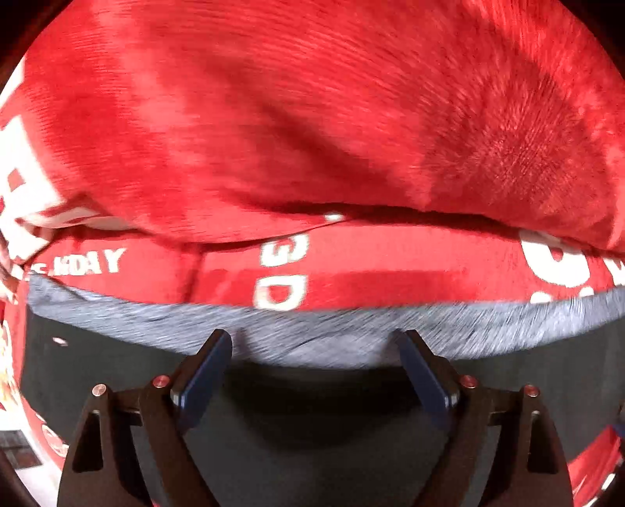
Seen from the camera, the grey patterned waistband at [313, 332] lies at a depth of 123 mm.
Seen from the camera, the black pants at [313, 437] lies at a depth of 107 mm.
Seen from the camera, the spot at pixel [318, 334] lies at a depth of 123 mm.
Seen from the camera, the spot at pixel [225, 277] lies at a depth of 133 mm.
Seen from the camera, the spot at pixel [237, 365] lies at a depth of 124 mm.
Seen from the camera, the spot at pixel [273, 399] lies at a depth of 116 mm.
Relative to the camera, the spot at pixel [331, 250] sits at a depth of 127 mm.
